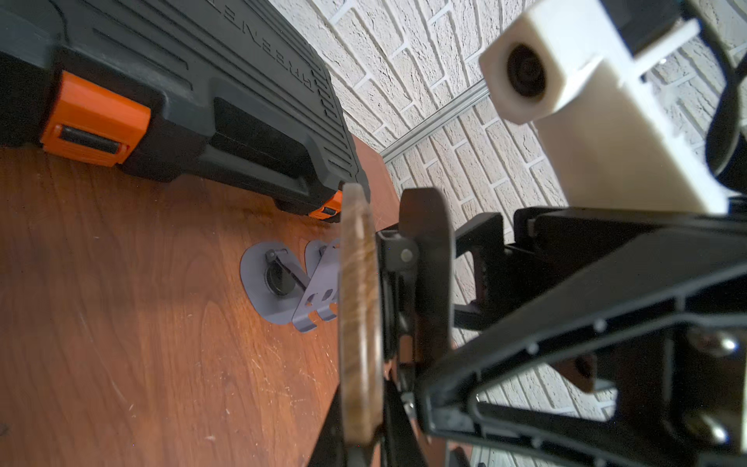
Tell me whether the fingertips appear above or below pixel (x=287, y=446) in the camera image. above
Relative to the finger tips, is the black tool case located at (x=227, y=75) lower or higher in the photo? higher
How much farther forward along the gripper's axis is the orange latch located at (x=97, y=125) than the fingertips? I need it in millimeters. ~95mm
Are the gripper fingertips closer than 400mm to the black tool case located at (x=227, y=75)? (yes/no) yes
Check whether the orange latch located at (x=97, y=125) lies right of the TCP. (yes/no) no
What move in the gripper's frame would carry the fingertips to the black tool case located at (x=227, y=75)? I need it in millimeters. left: 115mm / up: 104mm / forward: 186mm
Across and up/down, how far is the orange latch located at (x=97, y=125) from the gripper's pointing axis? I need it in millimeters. left: 150mm / up: 76mm
